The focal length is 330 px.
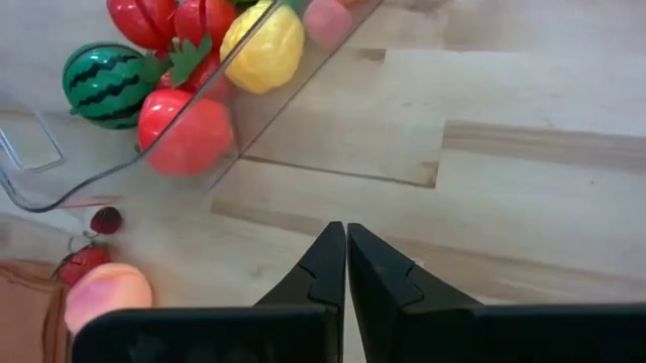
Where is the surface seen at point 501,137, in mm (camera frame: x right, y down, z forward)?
(105, -25, 192)

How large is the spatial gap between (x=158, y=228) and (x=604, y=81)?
1.021 feet

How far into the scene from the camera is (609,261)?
170mm

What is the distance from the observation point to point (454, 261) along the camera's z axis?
0.193 meters

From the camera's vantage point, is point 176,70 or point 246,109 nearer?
point 176,70

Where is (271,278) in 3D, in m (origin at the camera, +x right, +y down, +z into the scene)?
(-0.035, 0.068, 0.228)

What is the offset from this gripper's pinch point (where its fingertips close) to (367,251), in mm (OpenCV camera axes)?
(1, 0, -25)

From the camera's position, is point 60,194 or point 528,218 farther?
point 60,194

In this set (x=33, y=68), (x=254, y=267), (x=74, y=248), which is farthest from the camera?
(x=33, y=68)

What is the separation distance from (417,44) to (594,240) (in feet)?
0.495

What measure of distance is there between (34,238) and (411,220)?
34.2 centimetres

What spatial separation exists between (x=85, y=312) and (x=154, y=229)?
0.071 meters

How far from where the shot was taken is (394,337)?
64 millimetres

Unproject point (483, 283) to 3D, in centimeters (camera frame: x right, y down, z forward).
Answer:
(9.3, 5.9, 18.7)

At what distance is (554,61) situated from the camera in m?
0.187

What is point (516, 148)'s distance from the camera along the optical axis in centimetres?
18.9

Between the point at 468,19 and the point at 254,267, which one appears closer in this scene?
the point at 468,19

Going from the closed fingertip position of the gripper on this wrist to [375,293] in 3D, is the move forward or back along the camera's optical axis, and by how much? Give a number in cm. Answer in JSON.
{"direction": "back", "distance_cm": 3.5}

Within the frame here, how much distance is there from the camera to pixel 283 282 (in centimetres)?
6.6

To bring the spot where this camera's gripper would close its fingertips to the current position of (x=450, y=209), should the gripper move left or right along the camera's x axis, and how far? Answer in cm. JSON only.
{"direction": "right", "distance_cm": 6.6}

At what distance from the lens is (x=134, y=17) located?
22.3 centimetres

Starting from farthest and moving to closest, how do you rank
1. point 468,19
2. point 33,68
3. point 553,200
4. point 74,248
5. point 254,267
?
point 33,68
point 74,248
point 254,267
point 468,19
point 553,200

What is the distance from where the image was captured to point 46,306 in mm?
267

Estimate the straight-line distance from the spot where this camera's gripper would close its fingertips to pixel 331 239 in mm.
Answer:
20

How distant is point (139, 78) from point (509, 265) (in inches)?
10.53

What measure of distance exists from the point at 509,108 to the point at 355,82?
0.314 feet

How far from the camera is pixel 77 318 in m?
0.220
